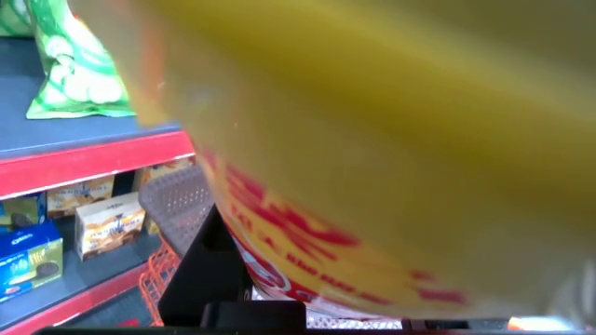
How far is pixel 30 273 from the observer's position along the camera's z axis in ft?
1.721

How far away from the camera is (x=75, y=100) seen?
35.1cm

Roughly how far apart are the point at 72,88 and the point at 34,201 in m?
0.343

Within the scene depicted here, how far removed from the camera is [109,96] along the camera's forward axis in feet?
1.213

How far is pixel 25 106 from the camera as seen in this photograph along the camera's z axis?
34.2cm

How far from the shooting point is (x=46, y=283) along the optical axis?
0.569 metres

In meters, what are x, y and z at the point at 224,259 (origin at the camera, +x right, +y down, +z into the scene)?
(-0.019, 0.024, 0.081)

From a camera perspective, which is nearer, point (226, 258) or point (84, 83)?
point (226, 258)

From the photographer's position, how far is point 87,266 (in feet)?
2.043

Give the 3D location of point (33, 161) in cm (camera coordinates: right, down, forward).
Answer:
(-27.1, -0.7, 31.3)

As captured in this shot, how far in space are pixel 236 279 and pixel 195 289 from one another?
0.010m

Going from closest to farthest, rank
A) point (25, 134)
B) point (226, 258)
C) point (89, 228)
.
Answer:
point (226, 258) → point (25, 134) → point (89, 228)

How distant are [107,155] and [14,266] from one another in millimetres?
308

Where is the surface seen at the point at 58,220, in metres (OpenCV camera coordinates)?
(-0.512, 0.112, 0.653)

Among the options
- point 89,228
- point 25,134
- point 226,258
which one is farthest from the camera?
point 89,228

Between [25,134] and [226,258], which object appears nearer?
[226,258]

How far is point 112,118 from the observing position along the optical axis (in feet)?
1.287

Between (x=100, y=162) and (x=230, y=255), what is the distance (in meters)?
0.361

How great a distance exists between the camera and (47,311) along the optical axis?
554 mm

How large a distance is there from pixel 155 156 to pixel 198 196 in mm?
116

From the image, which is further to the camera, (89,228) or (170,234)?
(89,228)

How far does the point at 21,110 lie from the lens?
33.7 cm

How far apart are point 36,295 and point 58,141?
1.325ft
